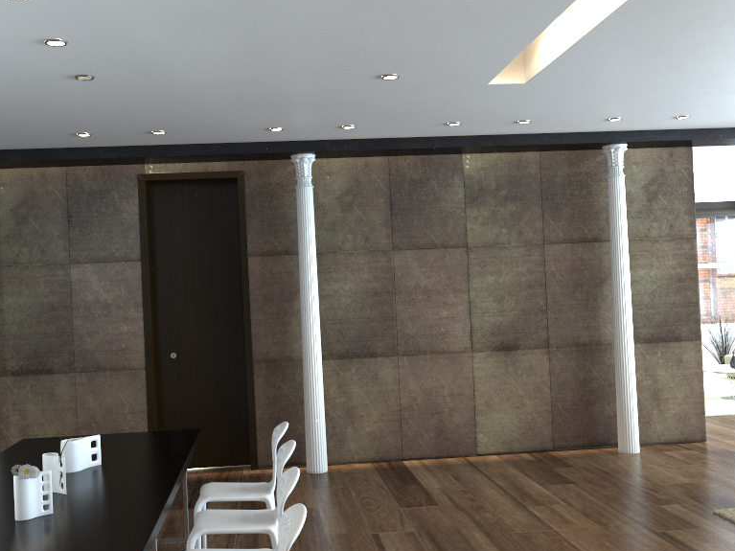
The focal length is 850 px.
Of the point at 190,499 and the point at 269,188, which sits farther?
the point at 269,188

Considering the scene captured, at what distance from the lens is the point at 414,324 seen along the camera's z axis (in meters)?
8.11

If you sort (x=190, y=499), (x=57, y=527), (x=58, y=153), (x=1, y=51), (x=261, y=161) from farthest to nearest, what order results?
(x=261, y=161) → (x=58, y=153) → (x=190, y=499) → (x=1, y=51) → (x=57, y=527)

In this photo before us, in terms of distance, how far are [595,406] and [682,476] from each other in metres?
1.41

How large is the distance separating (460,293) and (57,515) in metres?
5.19

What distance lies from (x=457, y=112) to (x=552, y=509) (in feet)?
10.1

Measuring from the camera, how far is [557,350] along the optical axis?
827cm

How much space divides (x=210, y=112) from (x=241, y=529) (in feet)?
10.6

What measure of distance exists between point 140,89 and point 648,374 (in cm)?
555

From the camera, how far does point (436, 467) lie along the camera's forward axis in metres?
7.73

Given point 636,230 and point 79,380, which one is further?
point 636,230

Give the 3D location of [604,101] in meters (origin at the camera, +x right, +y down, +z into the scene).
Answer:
(1.81, -1.33, 6.60)

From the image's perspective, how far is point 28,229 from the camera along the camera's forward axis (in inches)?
303

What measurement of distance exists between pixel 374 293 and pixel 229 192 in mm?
1703

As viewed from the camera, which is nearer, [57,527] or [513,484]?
[57,527]

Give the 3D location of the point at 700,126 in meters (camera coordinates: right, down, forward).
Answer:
(3.04, -1.36, 7.91)

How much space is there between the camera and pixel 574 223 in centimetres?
833

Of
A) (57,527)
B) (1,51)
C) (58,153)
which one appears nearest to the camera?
(57,527)

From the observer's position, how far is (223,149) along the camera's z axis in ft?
24.6

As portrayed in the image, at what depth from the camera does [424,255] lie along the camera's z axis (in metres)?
8.14

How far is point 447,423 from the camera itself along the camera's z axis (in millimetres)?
8125

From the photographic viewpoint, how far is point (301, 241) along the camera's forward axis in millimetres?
7717

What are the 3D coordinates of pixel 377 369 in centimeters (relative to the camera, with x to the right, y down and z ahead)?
(9, 89, 805)
